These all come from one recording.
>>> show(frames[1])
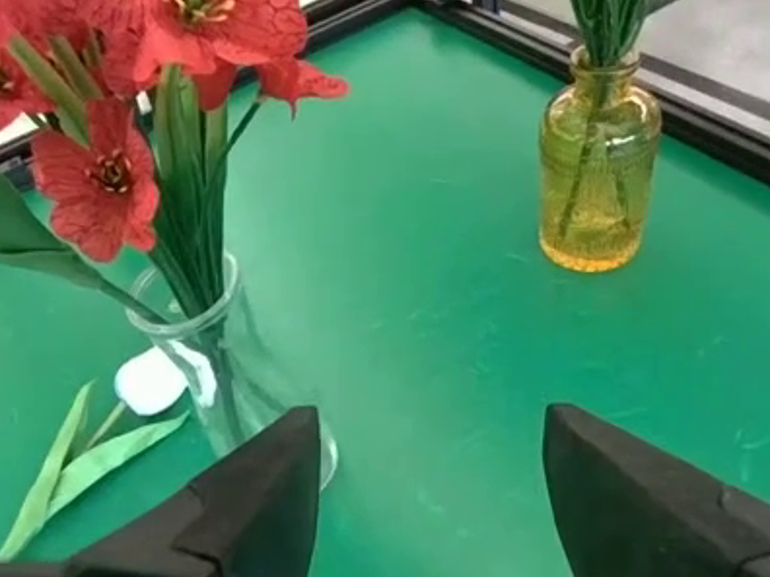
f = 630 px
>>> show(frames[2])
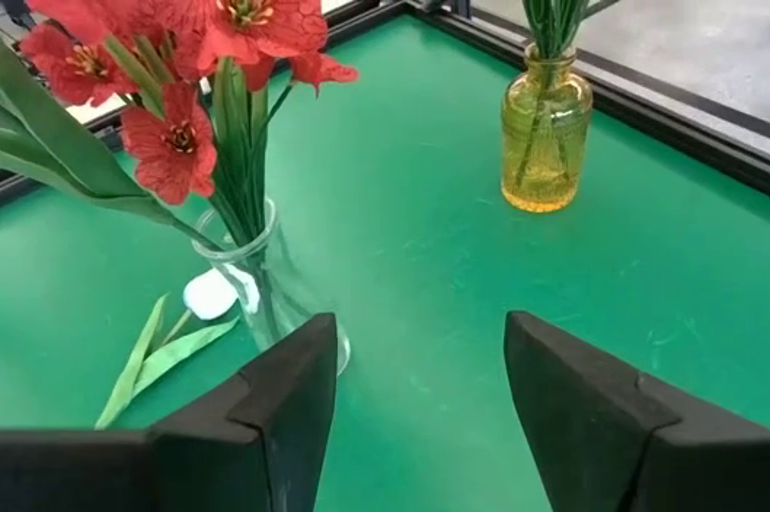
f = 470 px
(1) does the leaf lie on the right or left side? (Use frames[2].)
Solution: left
